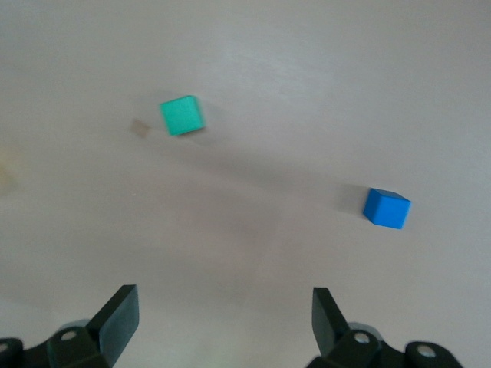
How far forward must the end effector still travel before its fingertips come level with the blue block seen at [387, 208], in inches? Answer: Roughly 11.9 inches ahead of the tips.
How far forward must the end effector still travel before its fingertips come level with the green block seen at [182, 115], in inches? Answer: Roughly 11.3 inches ahead of the tips.
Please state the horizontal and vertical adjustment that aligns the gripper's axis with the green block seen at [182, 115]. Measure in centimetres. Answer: It's 8.2 centimetres left and 13.0 centimetres up.
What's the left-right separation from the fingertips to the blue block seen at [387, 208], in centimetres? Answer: Something like 23.5 centimetres right.
